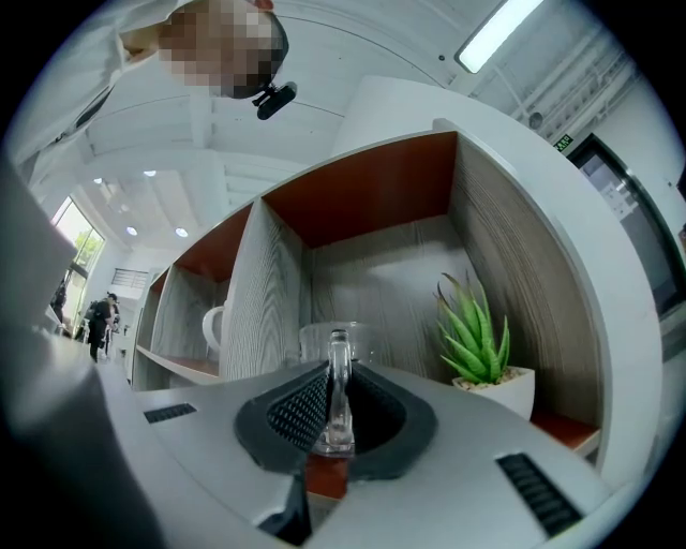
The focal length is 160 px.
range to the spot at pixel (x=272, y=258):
187 mm
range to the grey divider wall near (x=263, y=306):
156 mm
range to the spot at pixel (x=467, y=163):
125 mm
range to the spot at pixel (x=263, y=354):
139 mm
